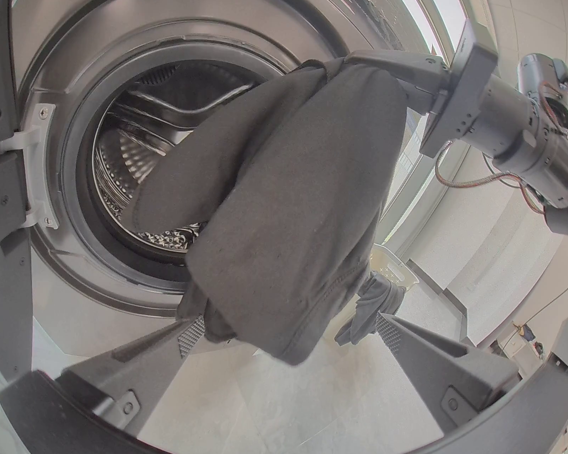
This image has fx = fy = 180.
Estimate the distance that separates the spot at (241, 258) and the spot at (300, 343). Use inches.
2.3 inches

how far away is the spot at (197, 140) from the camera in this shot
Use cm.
10.2 centimeters

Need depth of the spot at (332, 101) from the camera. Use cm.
9.0 centimeters

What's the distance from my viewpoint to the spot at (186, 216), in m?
0.118 meters

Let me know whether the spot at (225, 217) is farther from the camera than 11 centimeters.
no

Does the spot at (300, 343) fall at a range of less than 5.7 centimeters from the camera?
no

